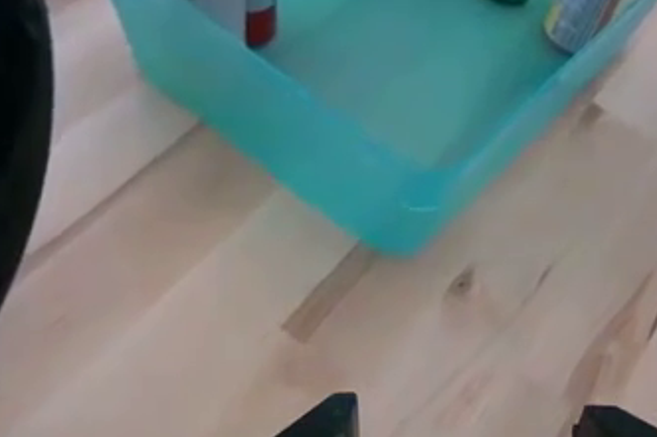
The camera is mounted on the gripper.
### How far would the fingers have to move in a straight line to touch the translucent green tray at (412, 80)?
It's 270 millimeters.

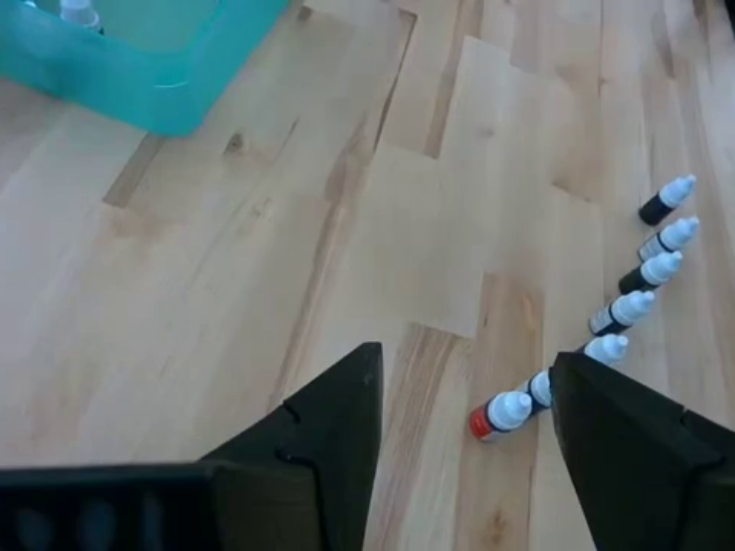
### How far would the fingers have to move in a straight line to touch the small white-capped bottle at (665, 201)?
It's 312 millimeters.

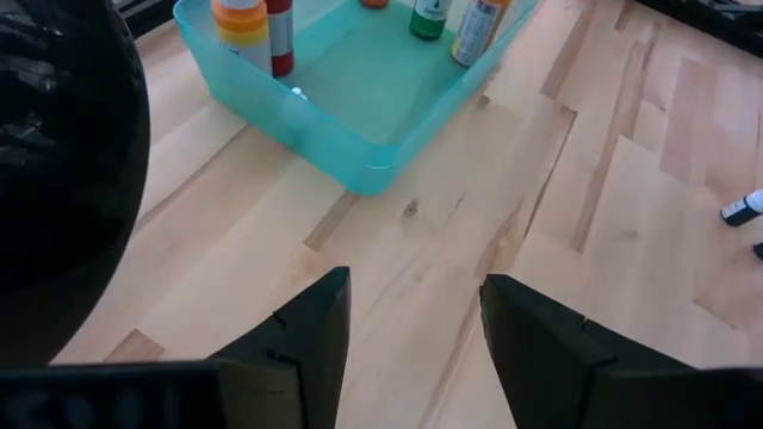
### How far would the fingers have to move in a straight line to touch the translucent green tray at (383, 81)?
It's 279 millimeters.

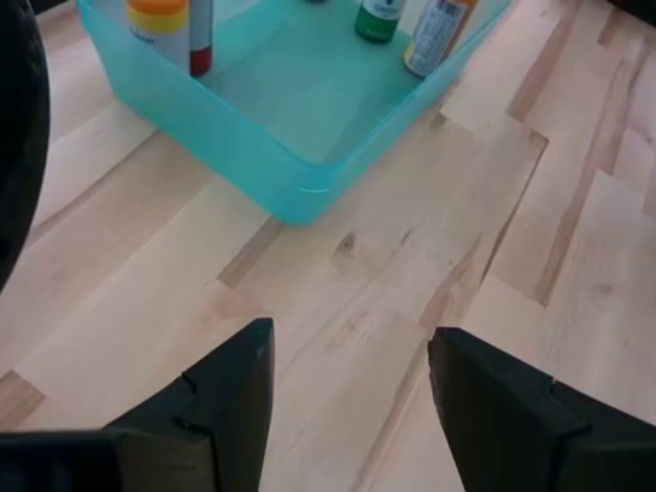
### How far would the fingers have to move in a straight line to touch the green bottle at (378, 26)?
It's 340 millimeters.

